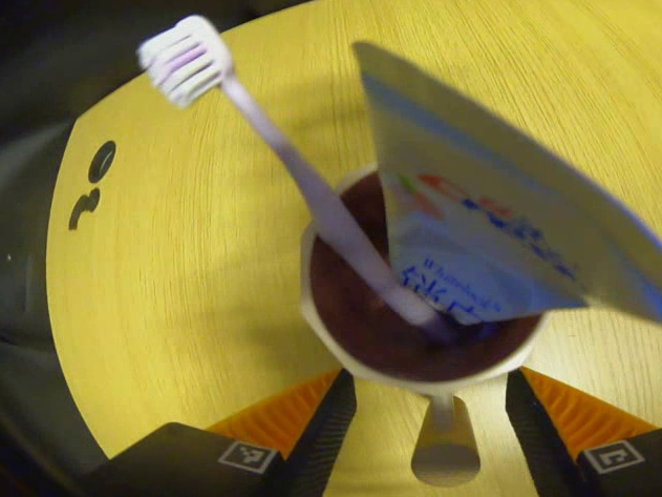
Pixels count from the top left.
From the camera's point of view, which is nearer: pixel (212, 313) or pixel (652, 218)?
Pixel (652, 218).

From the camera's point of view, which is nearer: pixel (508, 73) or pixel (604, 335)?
Pixel (604, 335).

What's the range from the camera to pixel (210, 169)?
245 mm.

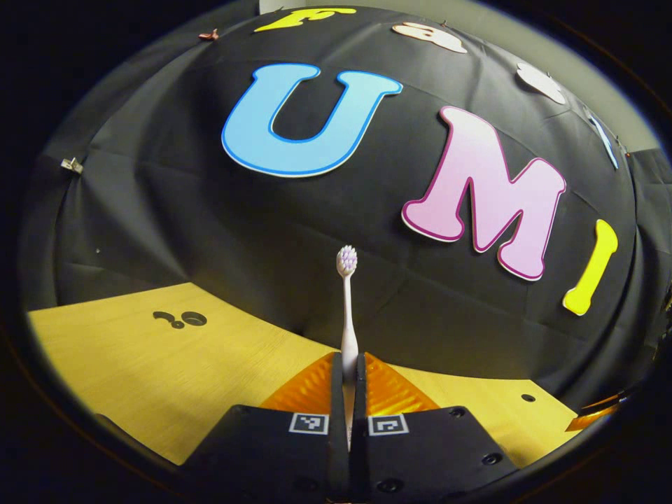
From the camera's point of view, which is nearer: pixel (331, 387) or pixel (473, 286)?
Pixel (331, 387).

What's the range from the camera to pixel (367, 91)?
315 mm.

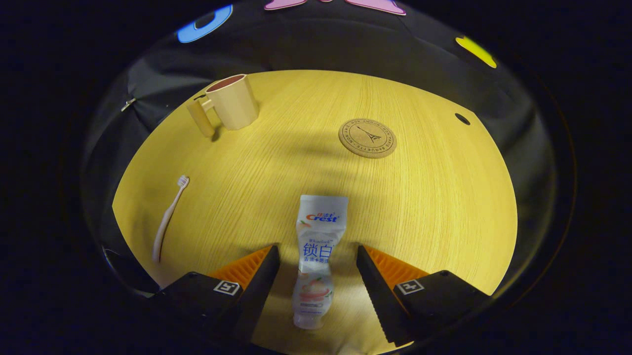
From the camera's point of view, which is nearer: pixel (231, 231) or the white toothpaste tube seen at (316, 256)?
The white toothpaste tube seen at (316, 256).

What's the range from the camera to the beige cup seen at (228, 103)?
202 mm.

